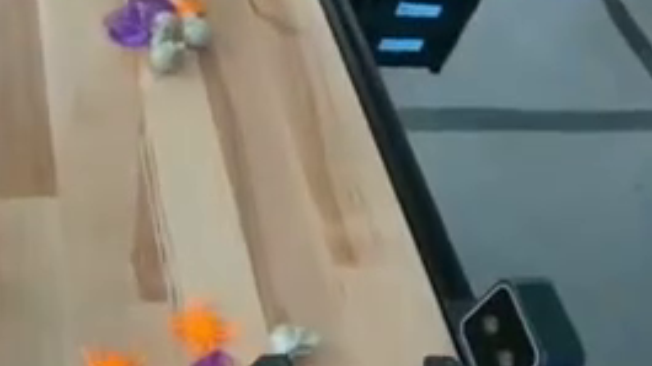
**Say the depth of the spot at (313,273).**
40.1 centimetres

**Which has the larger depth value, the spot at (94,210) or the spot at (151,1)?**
the spot at (151,1)

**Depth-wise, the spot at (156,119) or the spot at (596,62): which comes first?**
the spot at (156,119)

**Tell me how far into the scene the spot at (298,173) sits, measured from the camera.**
44.4 centimetres

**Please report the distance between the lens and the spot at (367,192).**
45.0 centimetres

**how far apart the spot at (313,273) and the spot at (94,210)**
11.3 centimetres

